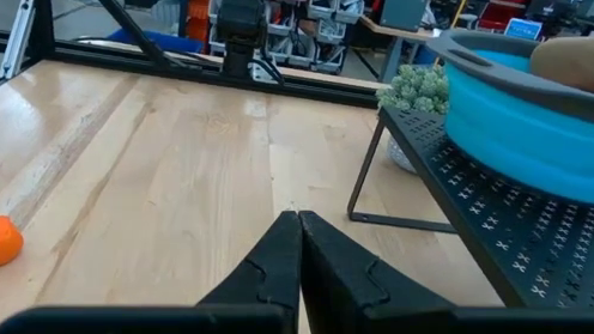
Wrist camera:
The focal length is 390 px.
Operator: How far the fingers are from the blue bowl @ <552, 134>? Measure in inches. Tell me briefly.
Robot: Distance is 8.2 inches.
